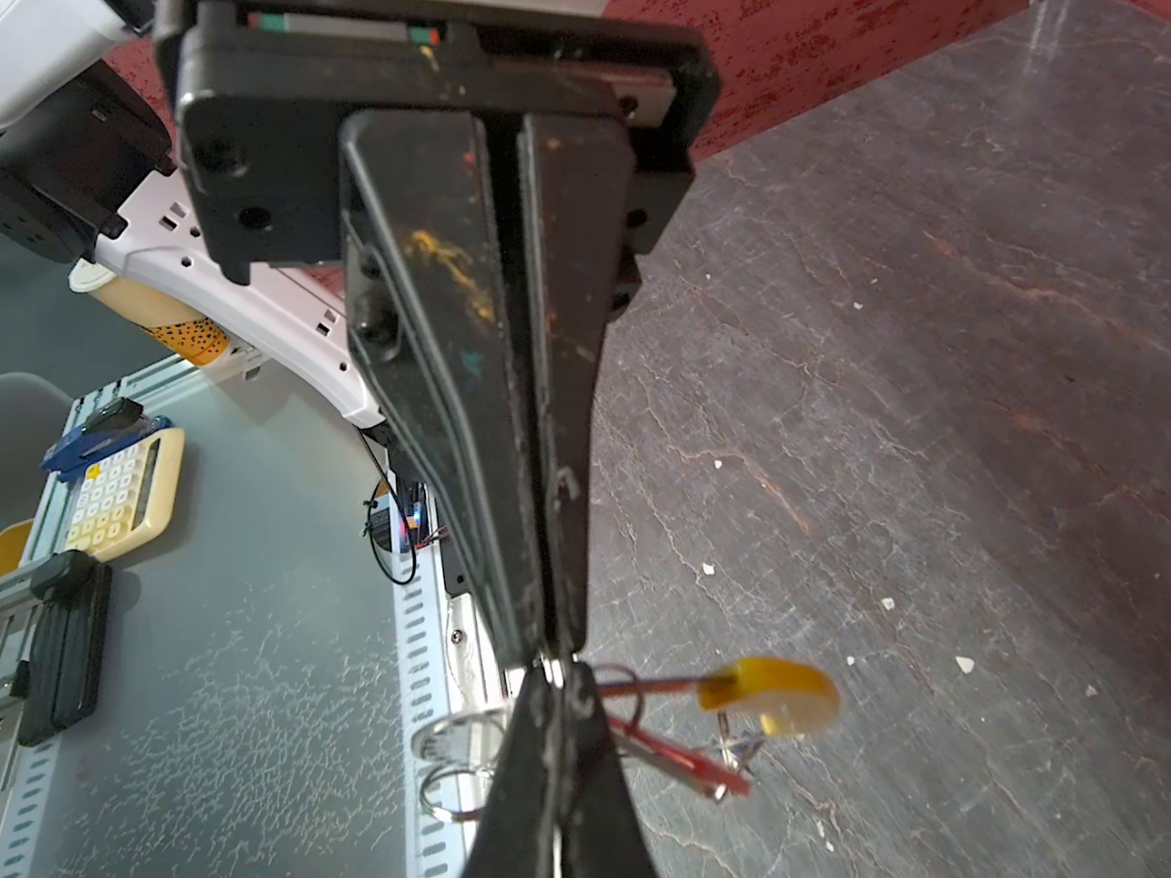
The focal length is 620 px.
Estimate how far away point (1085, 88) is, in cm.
57.7
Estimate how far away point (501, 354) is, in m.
0.093
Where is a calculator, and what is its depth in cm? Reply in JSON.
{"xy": [121, 512], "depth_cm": 64.8}
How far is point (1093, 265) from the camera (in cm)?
48.1
